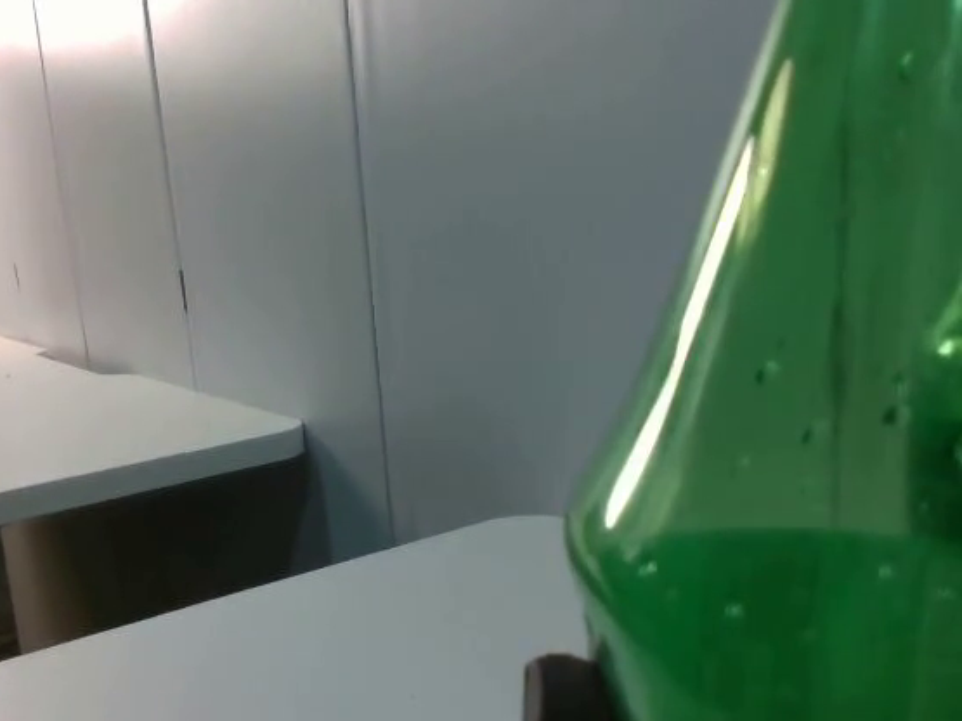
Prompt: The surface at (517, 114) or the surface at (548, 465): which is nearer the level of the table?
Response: the surface at (548, 465)

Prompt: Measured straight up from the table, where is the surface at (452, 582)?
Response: 0.0 cm

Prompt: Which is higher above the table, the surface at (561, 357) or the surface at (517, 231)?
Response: the surface at (517, 231)

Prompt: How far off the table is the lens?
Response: 19.8 cm

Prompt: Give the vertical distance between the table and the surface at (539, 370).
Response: 8.3 cm

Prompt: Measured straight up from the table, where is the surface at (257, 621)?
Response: 0.0 cm

